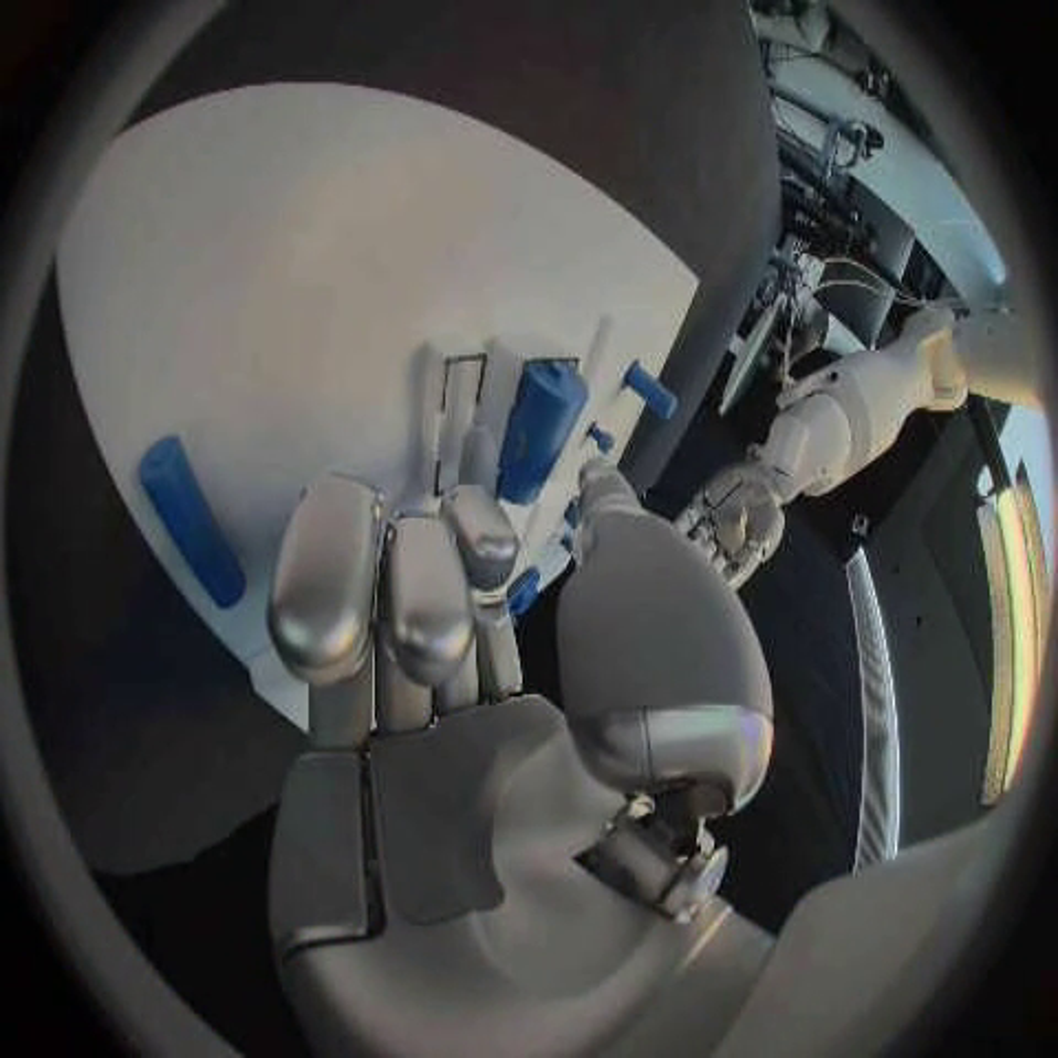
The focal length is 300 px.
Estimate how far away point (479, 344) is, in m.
0.12
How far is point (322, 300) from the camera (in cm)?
6.5
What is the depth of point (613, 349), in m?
0.19
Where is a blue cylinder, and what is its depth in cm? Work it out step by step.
Location: (538, 430)
Edge pixels: (507, 421), (567, 438)
Apparent size = √((567 − 507)² + (438 − 421)²) = 62 px
Real size ≈ 2.8 cm
Distance from the camera = focal length × real size ÷ apparent size = 300 × 2.8 ÷ 62 = 13.5 cm
